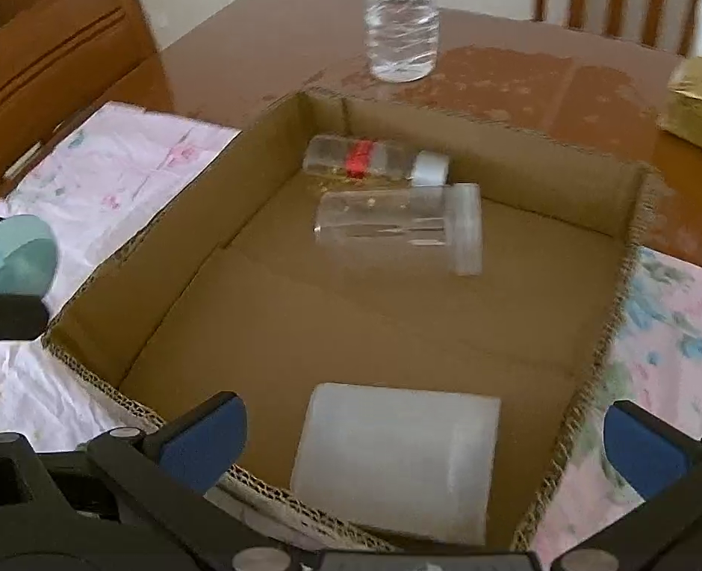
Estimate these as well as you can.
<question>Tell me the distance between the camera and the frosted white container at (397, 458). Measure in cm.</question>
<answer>Close to 21.7cm.</answer>
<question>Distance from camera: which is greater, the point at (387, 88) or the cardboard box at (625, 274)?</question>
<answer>The point at (387, 88) is further.</answer>
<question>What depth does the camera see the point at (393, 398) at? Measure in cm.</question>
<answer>It's roughly 23.5cm from the lens.</answer>
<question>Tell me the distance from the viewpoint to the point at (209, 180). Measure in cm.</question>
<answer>Looks like 33.7cm.</answer>
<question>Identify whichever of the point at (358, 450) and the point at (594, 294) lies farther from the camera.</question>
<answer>The more distant is the point at (594, 294).</answer>
